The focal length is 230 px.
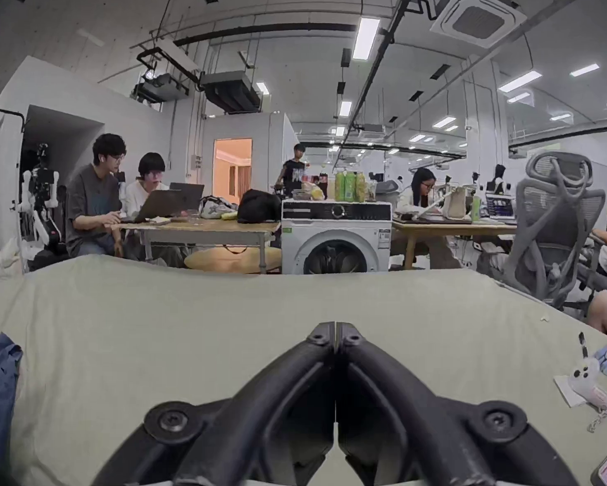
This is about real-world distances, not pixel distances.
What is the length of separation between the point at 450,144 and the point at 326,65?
16.853 ft

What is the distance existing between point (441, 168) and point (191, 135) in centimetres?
784.7

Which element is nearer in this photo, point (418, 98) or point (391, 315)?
point (391, 315)

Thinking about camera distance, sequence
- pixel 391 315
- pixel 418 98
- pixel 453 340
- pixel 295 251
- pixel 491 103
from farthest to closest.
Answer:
1. pixel 418 98
2. pixel 491 103
3. pixel 295 251
4. pixel 391 315
5. pixel 453 340

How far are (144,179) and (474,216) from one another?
232.6cm

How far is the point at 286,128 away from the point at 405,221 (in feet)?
19.447

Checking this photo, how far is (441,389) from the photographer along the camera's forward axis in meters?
0.293

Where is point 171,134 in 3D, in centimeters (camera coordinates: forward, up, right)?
(511.8, 269.2, -352.3)

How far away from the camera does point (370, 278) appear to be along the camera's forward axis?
0.877 m

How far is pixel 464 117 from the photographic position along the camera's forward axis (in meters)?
5.389

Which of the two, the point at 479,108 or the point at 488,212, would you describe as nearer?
the point at 488,212

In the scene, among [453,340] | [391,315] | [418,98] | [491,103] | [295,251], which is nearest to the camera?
[453,340]

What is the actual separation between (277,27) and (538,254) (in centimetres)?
431.7

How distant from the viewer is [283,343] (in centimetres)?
47.0

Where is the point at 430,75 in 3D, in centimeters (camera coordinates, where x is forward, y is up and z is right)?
(551.0, 544.6, 400.7)

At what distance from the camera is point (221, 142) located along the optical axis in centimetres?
592.2

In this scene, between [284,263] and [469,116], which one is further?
[469,116]

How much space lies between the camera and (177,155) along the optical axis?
207.20 inches

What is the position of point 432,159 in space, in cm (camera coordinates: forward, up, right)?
(715.3, 294.8, 458.5)

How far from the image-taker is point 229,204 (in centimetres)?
135.4

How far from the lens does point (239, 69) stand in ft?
18.669

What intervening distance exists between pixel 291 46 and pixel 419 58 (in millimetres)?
3715

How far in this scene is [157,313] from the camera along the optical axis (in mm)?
544
